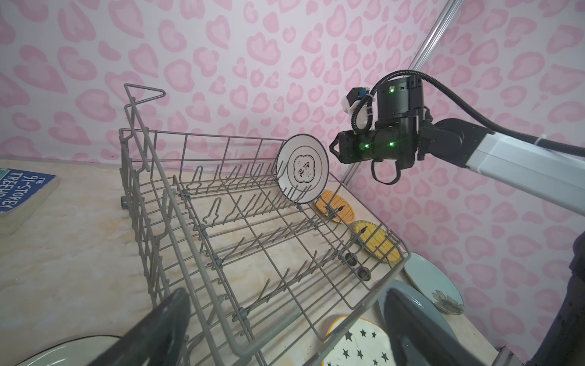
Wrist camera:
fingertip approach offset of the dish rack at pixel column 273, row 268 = 28 centimetres
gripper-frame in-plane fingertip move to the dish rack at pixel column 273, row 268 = 2 centimetres left; 29 centimetres down
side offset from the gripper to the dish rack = 2 centimetres left
